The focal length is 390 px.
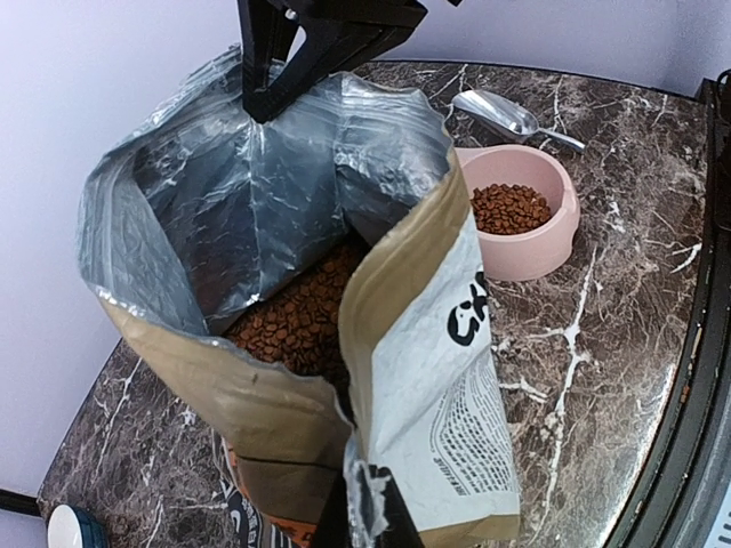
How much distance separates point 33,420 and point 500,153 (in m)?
0.838

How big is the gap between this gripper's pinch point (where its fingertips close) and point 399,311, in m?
0.047

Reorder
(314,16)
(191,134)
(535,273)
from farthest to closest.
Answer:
(535,273) → (191,134) → (314,16)

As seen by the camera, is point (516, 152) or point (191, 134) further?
point (516, 152)

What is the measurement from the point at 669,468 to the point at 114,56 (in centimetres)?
84.1

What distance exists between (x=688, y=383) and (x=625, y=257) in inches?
5.63

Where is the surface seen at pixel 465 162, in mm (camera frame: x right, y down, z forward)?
(123, -127, 417)

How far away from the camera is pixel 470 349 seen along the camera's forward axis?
0.410ft

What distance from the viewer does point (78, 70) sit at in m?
0.423

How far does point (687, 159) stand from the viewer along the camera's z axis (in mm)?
351

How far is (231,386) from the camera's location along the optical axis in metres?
0.102

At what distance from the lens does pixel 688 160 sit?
350 millimetres

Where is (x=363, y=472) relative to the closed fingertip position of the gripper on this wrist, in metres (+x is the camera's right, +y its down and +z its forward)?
(-0.001, -0.014, -0.019)

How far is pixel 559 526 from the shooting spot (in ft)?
0.807

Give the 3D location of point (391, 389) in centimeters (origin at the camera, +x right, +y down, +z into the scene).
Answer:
(0.9, 3.0, 10.0)

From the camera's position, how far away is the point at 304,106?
0.175 meters

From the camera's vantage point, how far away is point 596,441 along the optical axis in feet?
0.884

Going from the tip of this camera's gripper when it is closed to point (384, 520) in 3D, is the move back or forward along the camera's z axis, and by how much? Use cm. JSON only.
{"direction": "back", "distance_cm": 2.7}

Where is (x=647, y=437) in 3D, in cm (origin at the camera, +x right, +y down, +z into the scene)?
(24.8, 13.8, 25.0)

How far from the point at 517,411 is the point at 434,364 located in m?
0.251

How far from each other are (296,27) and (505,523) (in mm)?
231

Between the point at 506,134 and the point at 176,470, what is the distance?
0.590m

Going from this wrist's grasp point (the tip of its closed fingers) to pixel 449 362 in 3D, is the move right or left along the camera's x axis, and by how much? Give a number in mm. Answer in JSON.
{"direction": "right", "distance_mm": 26}

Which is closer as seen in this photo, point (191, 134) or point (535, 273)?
point (191, 134)

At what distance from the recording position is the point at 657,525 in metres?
0.208

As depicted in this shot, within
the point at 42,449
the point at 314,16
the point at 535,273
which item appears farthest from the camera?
the point at 42,449

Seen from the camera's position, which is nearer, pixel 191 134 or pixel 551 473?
pixel 191 134
